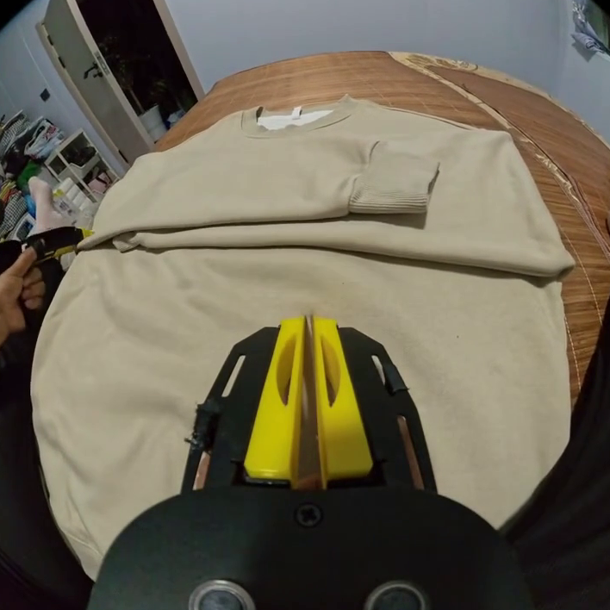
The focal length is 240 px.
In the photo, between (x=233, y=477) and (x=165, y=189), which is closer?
(x=233, y=477)

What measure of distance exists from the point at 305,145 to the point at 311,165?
60 mm

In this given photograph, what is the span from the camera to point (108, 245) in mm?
290

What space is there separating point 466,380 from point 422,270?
8.8 centimetres

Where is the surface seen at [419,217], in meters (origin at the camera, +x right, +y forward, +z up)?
(0.098, 0.189, 0.078)

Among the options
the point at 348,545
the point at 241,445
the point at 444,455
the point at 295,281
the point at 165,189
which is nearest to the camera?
the point at 348,545

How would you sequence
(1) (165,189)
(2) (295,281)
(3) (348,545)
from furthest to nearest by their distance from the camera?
(1) (165,189)
(2) (295,281)
(3) (348,545)

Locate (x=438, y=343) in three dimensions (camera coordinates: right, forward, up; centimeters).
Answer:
(9.2, 14.9, -2.5)

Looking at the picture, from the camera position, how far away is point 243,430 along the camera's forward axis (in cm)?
6.6

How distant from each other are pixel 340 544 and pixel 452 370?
0.140m

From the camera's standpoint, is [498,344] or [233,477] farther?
[498,344]

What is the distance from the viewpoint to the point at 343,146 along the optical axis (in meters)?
0.254

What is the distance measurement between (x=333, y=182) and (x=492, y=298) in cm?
18.0

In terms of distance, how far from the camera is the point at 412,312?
0.161m

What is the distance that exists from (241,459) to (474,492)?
0.510 ft

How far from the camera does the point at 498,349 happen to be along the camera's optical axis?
0.136m

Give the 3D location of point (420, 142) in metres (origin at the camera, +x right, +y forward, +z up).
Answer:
(0.142, 0.248, 0.210)

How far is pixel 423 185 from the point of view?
17.9 cm

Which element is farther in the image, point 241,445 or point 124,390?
point 124,390

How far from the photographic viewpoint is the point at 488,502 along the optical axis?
0.307 feet

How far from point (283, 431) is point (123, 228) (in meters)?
0.315

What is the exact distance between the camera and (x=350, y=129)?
0.298 meters

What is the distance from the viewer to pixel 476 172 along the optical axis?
0.204 metres
